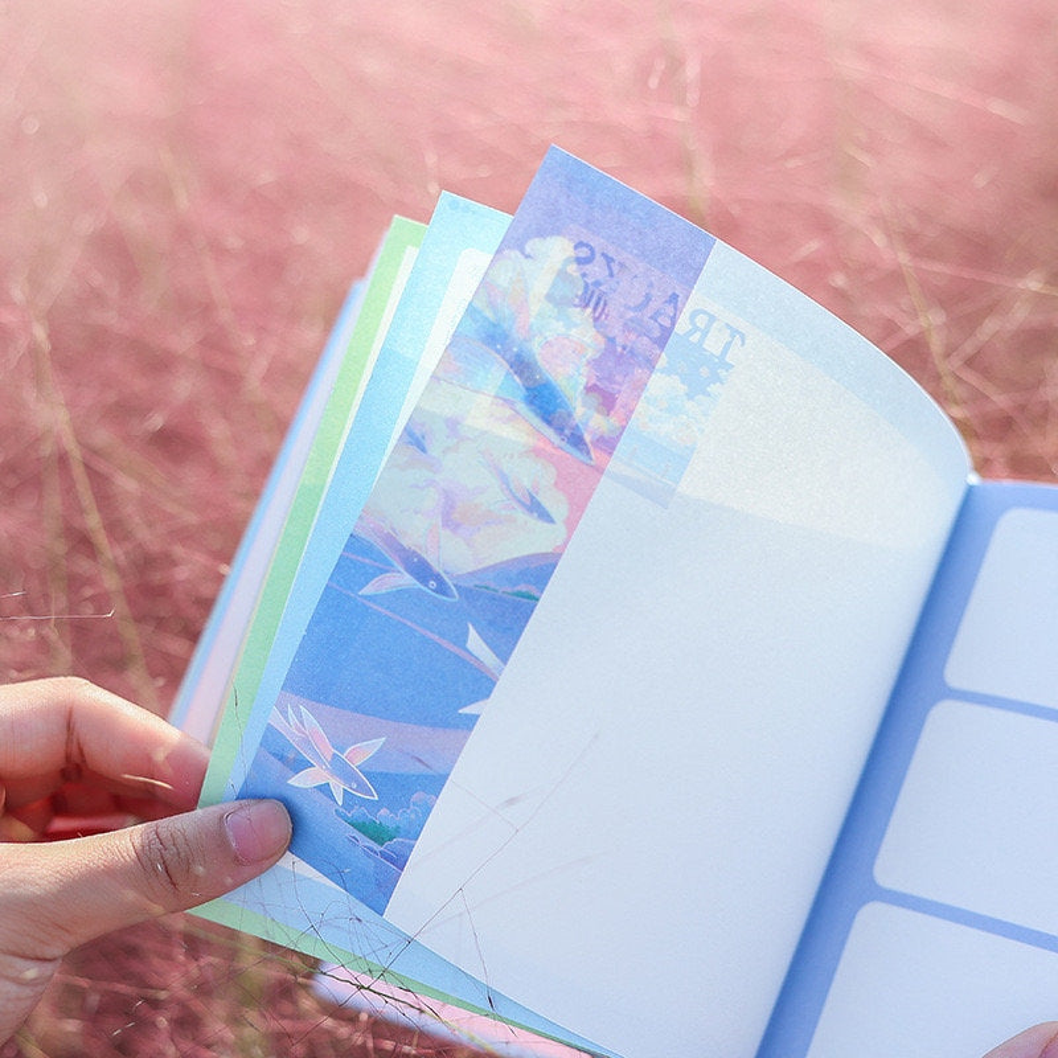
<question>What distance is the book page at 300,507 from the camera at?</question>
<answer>About 37.1 cm from the camera.</answer>
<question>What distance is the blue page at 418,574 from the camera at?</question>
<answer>About 35.7 cm from the camera.</answer>
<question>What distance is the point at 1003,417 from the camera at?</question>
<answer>About 50.1 cm from the camera.</answer>
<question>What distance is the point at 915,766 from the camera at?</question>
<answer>About 39.7 cm from the camera.</answer>
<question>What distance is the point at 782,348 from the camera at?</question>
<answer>About 36.7 cm from the camera.</answer>
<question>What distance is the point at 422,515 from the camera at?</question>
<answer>About 35.6 cm from the camera.</answer>
